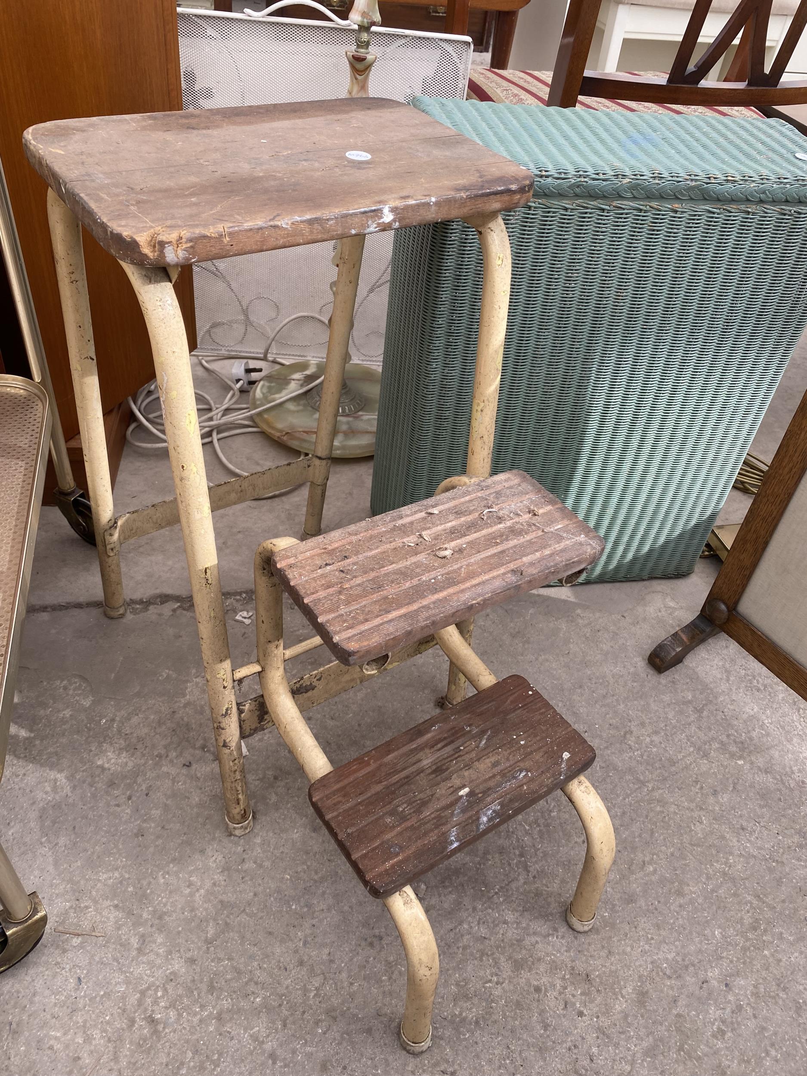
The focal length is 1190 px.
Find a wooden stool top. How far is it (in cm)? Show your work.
Position in the image: (265, 175)
Edges: (45, 180), (527, 171)
Size in the image = sqrt((527 - 45)^2 + (180 - 171)^2) = 482 px
Actual size: about 39.7 cm
Distance = focal length * actual size / size in the image = 1190 * 39.7 / 482 = 98.0 cm
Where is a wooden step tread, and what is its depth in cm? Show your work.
Position in the image: (434, 565)
Edges: (298, 604), (579, 520)
Size in the image = sqrt((579 - 298)^2 + (604 - 520)^2) = 293 px
Actual size: about 24.8 cm
Distance = focal length * actual size / size in the image = 1190 * 24.8 / 293 = 100.7 cm
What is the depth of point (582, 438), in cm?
140.8
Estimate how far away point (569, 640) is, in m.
1.497
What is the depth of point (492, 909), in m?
1.190
